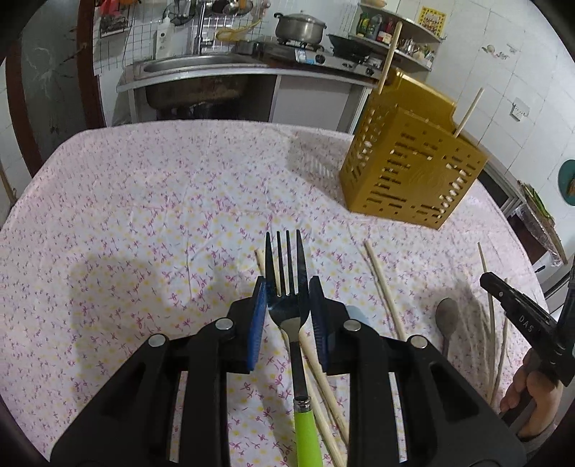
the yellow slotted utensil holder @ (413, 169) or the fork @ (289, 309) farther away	The yellow slotted utensil holder.
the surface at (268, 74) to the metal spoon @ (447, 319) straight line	91.0 centimetres.
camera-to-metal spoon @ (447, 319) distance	17.1 centimetres.
